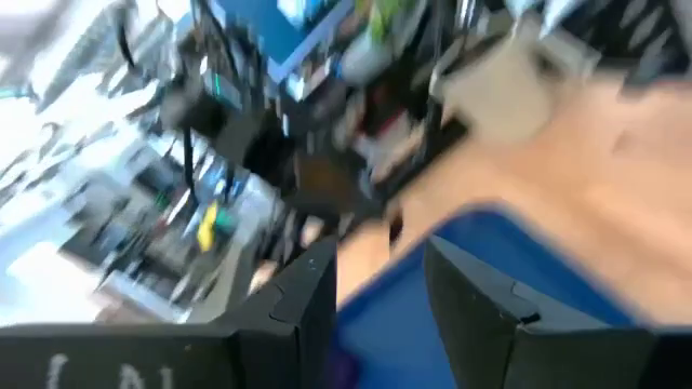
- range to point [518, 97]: 45 centimetres.
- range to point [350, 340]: 46 centimetres.
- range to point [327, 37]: 104 centimetres.
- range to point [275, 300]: 7 centimetres.
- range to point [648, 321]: 25 centimetres.
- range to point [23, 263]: 382 centimetres.
